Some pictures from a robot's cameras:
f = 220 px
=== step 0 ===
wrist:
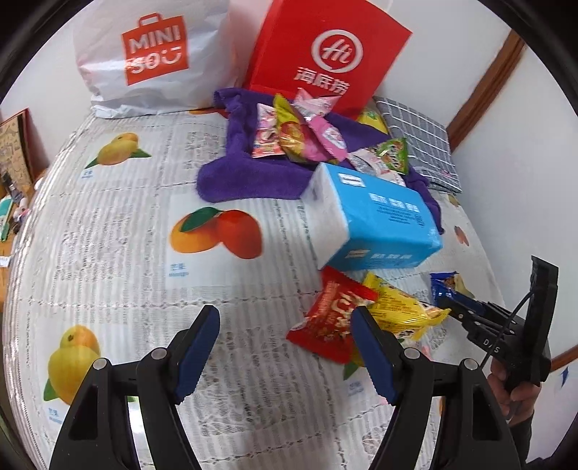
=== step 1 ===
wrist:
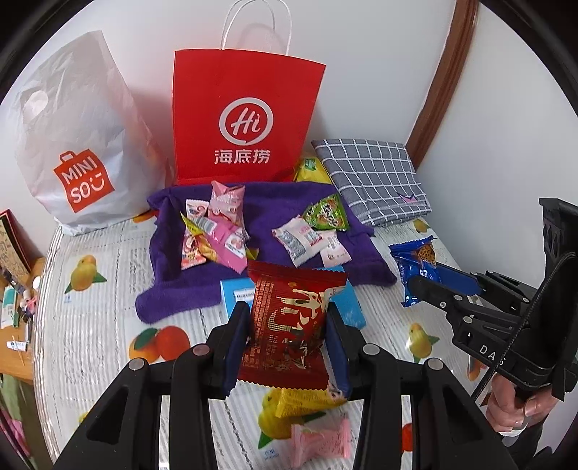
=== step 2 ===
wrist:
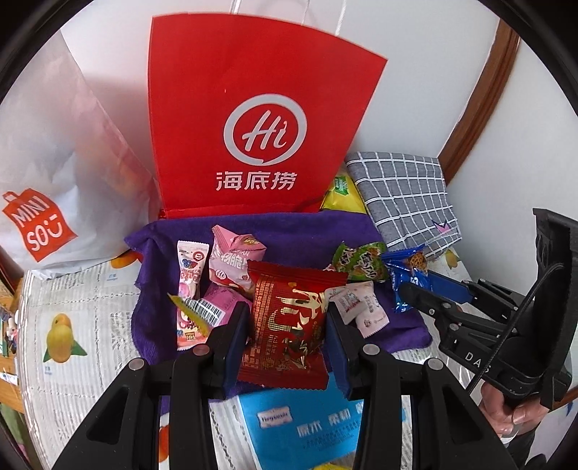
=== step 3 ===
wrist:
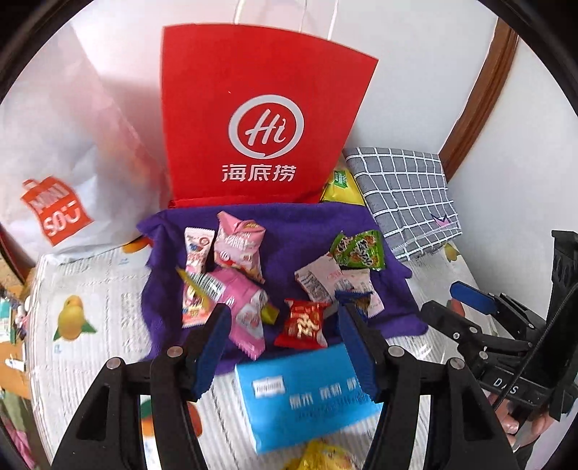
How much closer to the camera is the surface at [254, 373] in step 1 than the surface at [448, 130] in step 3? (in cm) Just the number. 33.5
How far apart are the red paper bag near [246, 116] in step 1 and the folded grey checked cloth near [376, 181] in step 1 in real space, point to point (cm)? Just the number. 35.2
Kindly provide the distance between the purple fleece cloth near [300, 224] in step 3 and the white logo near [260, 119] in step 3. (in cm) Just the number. 18.0
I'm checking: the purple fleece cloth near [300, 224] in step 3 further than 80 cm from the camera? Nope
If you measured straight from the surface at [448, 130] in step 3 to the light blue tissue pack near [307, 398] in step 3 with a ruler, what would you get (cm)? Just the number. 70.8
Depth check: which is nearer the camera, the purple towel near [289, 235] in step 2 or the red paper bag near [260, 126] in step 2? red paper bag
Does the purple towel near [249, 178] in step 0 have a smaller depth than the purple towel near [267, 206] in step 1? Yep
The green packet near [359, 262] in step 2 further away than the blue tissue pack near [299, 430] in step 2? Yep
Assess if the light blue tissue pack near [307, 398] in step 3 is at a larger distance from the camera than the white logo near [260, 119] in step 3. Nope
